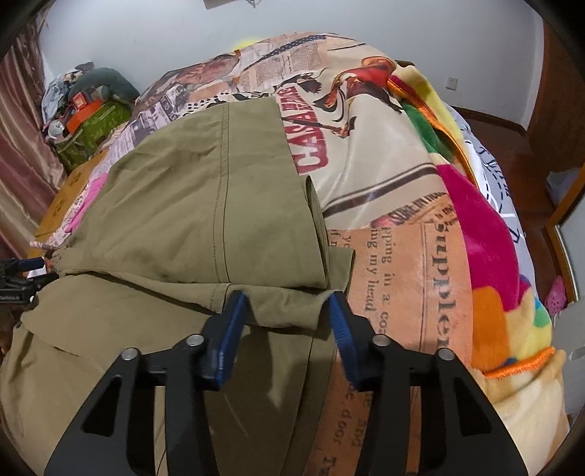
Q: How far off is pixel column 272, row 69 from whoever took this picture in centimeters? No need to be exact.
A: 37 cm
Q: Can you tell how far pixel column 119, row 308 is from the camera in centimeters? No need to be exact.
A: 13 cm
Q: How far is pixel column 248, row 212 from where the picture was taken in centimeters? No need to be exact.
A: 15 cm
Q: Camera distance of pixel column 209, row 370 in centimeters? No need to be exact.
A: 7 cm
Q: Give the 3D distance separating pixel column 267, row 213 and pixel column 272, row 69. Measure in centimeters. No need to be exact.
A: 41 cm
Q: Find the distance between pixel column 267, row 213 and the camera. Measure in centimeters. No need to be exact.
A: 14 cm
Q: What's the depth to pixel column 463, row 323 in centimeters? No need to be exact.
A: 10 cm
